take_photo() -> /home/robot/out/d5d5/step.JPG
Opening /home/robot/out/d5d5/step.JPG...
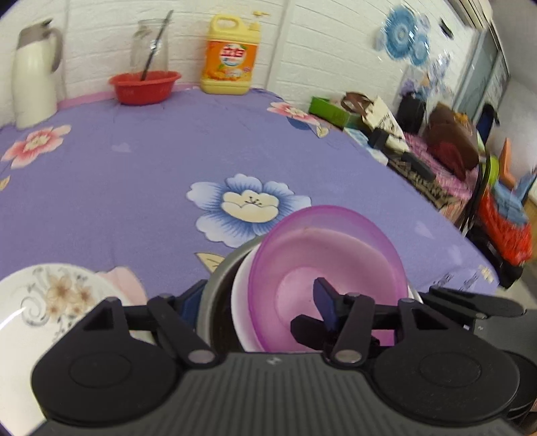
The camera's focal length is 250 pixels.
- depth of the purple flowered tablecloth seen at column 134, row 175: 27.4 centimeters
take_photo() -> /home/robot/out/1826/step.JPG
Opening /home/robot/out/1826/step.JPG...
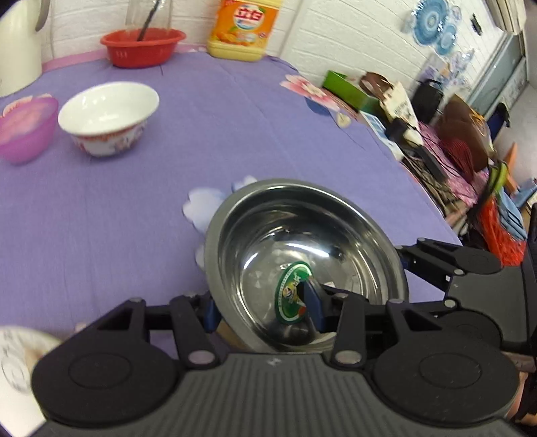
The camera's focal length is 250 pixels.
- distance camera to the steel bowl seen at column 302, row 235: 19.0 centimeters
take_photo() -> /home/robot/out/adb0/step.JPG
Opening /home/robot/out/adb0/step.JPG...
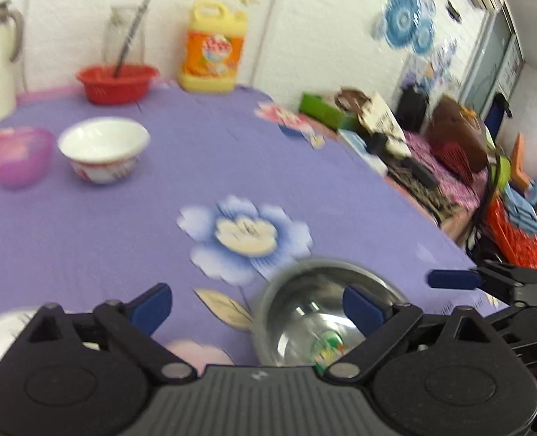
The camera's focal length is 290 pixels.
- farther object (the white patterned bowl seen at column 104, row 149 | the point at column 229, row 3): the point at column 229, row 3
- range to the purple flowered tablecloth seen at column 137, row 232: 26.4 centimeters
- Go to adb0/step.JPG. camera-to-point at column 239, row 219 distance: 31.8 centimeters
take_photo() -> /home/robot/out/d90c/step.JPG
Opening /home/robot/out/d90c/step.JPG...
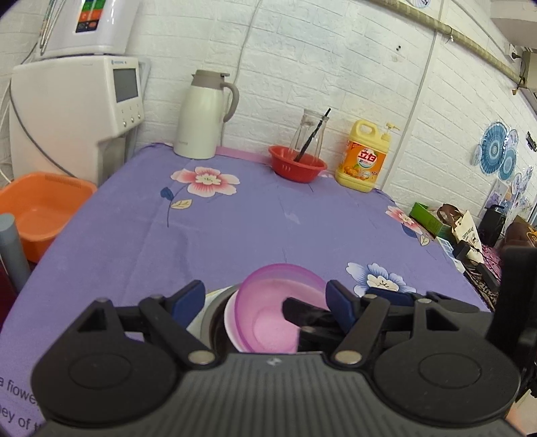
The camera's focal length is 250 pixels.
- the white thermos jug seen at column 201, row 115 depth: 61.1 centimeters
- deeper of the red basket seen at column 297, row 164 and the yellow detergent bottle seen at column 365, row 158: the yellow detergent bottle
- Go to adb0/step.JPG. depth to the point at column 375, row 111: 91.4 centimeters
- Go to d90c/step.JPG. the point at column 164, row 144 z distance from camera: 70.9 centimeters
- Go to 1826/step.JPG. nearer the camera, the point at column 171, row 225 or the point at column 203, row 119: the point at column 171, row 225
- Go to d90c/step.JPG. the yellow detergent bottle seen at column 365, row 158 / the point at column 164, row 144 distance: 65.5 centimeters
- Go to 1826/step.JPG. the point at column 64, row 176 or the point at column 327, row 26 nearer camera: the point at column 64, row 176
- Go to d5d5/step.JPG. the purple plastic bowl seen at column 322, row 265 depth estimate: 16.5 centimeters
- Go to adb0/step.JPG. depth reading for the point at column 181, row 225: 28.7 centimeters
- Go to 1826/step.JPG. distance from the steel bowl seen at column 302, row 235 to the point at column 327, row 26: 78.8 centimeters
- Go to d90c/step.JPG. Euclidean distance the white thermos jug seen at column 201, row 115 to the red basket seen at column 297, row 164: 29.7 centimeters
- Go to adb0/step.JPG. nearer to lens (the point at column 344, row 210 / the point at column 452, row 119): the point at column 344, row 210
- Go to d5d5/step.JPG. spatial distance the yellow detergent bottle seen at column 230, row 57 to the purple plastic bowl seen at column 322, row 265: 62.2 centimeters
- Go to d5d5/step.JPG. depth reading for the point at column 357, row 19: 72.1 centimeters
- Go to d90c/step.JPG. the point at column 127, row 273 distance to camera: 26.9 centimeters
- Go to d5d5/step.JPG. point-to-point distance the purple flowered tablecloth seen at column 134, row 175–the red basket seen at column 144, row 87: 29.6 centimeters
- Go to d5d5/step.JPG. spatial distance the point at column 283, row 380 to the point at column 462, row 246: 40.6 centimeters
